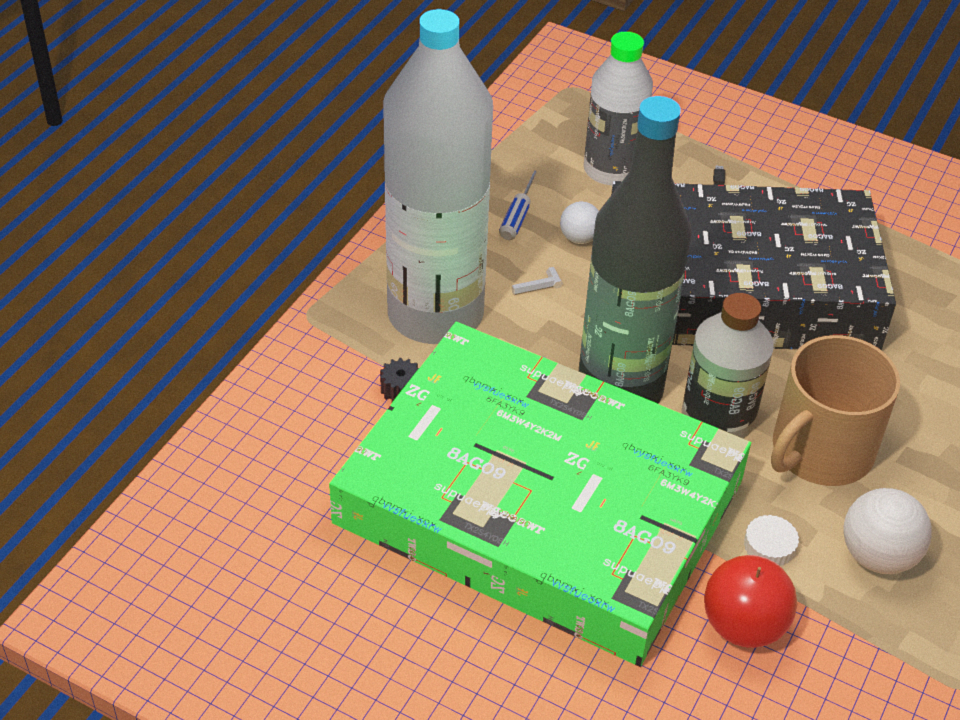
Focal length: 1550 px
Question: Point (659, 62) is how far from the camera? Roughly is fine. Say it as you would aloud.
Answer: One hundred sixty-eight centimetres

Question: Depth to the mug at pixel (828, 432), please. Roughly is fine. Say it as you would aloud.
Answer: One hundred twenty-four centimetres

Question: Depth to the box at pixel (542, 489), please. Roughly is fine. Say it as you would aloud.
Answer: One hundred twenty centimetres

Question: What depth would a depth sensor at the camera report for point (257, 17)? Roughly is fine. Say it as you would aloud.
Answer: Three hundred three centimetres

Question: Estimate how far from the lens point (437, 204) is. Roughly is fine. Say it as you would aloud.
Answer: One hundred twenty-six centimetres

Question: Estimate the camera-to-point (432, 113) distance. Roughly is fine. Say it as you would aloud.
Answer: One hundred twenty centimetres

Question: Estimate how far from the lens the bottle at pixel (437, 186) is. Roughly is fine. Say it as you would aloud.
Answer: One hundred twenty-four centimetres

